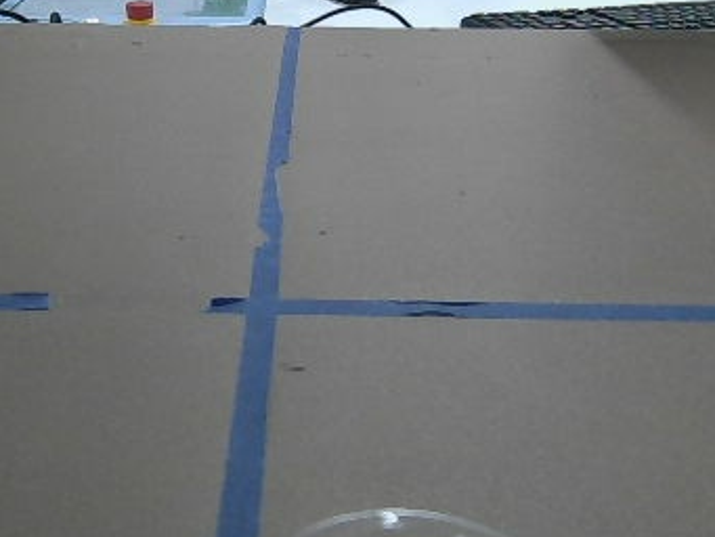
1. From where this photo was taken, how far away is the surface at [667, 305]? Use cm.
Depth: 34.0 centimeters.
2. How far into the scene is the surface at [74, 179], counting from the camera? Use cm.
The camera is 41.9 centimeters from the surface at [74, 179].
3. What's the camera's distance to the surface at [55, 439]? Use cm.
Estimated at 25.8 centimeters.
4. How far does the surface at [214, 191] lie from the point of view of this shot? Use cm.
41.3 centimeters or so.
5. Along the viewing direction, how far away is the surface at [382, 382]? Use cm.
I'd say 28.9 centimeters.
